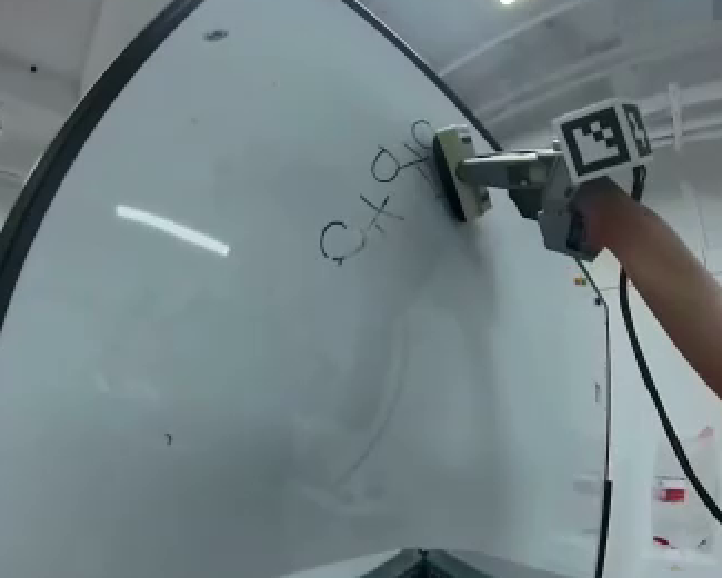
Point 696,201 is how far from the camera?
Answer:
Looks like 1344 millimetres.
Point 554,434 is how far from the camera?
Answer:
Looks like 500 millimetres.
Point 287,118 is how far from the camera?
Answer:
Looks like 307 millimetres.
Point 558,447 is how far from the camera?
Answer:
Looks like 505 millimetres.
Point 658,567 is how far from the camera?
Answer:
Looks like 643 millimetres.
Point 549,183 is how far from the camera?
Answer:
Looks like 316 millimetres.
